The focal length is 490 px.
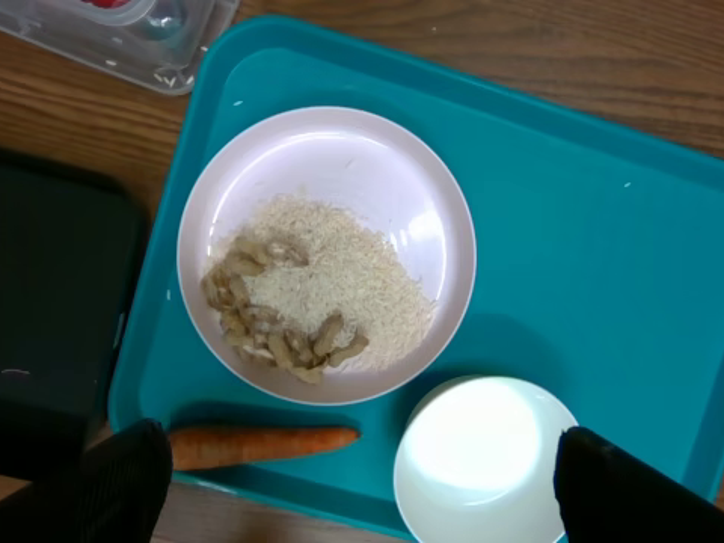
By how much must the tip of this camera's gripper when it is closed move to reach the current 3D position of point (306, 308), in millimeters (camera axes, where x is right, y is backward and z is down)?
(-34, -216, -11)

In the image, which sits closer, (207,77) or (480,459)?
(207,77)

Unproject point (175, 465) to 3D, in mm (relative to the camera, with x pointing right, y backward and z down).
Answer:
(-114, -300, 119)

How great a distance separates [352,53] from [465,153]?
97mm

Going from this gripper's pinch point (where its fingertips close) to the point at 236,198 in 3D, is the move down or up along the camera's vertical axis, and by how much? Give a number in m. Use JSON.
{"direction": "up", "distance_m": 0.080}

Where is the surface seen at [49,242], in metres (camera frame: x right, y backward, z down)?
(-0.201, -0.314, -0.019)

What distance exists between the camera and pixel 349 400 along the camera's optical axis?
0.313 m

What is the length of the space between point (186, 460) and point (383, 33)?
299mm

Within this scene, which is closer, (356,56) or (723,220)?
(356,56)

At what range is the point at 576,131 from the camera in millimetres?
323

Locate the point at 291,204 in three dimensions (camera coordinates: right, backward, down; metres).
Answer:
(-0.045, -0.316, -0.043)

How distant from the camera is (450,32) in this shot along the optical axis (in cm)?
32.3

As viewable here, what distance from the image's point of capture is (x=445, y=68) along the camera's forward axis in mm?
310

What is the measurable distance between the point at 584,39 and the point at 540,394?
237mm

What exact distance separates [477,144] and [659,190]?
132mm

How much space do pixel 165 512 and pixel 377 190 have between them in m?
0.259

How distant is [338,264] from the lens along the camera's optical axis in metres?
0.314

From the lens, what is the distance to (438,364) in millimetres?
331

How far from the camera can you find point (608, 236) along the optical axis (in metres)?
0.333

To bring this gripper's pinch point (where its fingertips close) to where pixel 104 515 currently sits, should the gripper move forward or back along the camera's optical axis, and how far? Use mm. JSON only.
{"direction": "back", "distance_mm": 22}

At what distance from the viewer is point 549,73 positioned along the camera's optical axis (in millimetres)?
328

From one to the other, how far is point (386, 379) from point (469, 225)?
11.2cm

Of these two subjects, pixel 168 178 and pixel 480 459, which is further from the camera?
pixel 480 459

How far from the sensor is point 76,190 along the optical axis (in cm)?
31.3

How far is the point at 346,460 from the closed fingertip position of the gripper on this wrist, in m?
0.255
